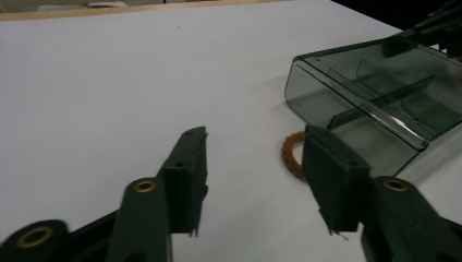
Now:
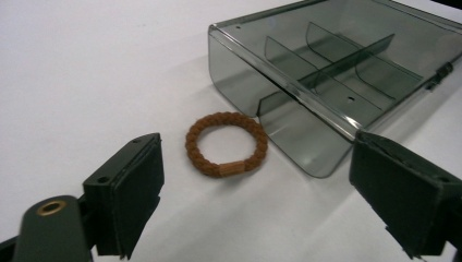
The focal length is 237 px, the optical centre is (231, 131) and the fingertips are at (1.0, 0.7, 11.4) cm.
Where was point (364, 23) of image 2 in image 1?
[406, 64]
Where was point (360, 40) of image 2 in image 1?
[403, 79]
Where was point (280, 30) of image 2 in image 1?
[341, 64]
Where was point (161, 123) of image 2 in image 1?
[245, 131]
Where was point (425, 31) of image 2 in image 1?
[460, 75]
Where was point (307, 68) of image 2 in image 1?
[367, 95]
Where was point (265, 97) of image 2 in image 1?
[339, 114]
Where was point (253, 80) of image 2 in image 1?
[322, 100]
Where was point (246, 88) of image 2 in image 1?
[314, 107]
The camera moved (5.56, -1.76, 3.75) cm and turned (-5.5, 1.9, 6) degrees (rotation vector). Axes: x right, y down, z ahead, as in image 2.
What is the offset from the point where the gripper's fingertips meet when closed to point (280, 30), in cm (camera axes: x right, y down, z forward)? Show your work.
Same point in image 1: (341, 64)
Lens distortion: small
Without the rotation = (341, 64) rotated by (5.5, -1.9, -6) degrees = (326, 29)
Disparity in x = 326 − 280 = 46 px
Pixels from centre = 326 − 231 = 95 px
Depth = (focal length × move right − pixels from centre × move ahead) ÷ disparity = (237 × 5.56 − 95 × 3.75) ÷ 46 = (1317.72 − 356.25) ÷ 46 = 961.47 ÷ 46 = 20.9 cm
Right of the camera = (x − centre x) × depth ÷ focal length = (280 − 231) × 20.9 ÷ 237 = 4.3 cm
Down from the camera = (y − centre y) × depth ÷ focal length = (30 − 131) × 20.9 ÷ 237 = -8.9 cm
Offset = (right, down, depth) − fingertips = (4.3, -8.9, 20.9) − (1.0, 0.7, 11.4) = (3.3, -9.6, 9.5) cm
Would the fingertips close on that exact spot? no
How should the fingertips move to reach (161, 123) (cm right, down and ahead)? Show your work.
Same point in image 1: (245, 131)
Lens distortion: small
Without the rotation = (245, 131) rotated by (5.5, -1.9, -6) degrees = (236, 107)
Disparity in x = 236 − 161 = 75 px
Pixels from centre = 236 − 231 = 5 px
Depth = (focal length × move right − pixels from centre × move ahead) ÷ disparity = (237 × 5.56 − 5 × 3.75) ÷ 75 = (1317.72 − 18.75) ÷ 75 = 1298.97 ÷ 75 = 17.3 cm
Right of the camera = (x − centre x) × depth ÷ focal length = (161 − 231) × 17.3 ÷ 237 = -5.1 cm
Down from the camera = (y − centre y) × depth ÷ focal length = (123 − 131) × 17.3 ÷ 237 = -0.6 cm
Offset = (right, down, depth) − fingertips = (-5.1, -0.6, 17.3) − (1.0, 0.7, 11.4) = (-6.1, -1.3, 5.9) cm
Would the fingertips close on that exact spot? no
